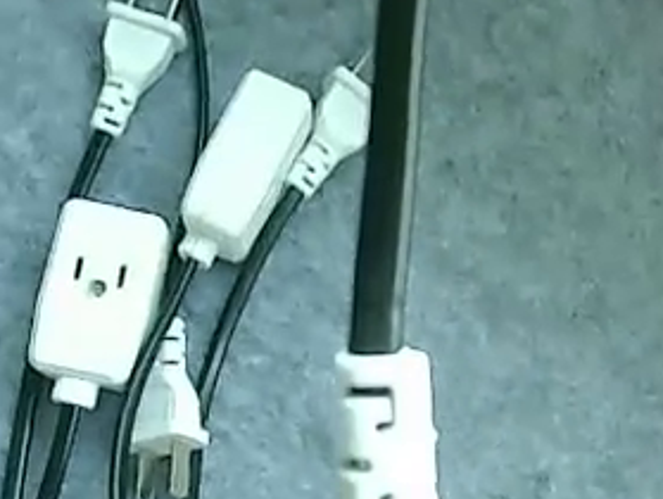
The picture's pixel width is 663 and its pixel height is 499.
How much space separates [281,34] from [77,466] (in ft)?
0.49

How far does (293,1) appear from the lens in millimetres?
362

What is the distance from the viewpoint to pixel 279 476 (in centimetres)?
31.2

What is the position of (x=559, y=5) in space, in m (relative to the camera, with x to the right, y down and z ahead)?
(0.077, -0.081, 0.366)

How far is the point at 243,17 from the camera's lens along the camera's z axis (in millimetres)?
359

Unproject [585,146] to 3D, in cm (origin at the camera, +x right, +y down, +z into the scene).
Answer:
(8.3, -3.4, 35.1)

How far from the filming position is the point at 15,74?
1.146ft

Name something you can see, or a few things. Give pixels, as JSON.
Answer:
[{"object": "black cable", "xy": [395, 60]}]

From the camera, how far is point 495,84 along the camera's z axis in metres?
0.36

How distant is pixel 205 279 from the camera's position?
0.33 meters

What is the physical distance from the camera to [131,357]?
0.30 meters

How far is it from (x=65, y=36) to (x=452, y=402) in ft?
0.55

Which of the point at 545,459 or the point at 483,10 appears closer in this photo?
the point at 545,459

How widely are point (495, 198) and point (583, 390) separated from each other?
2.67 inches

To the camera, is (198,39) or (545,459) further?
(198,39)

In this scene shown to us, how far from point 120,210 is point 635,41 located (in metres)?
0.18

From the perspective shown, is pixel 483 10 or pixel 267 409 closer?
pixel 267 409

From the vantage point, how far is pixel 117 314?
30.6cm
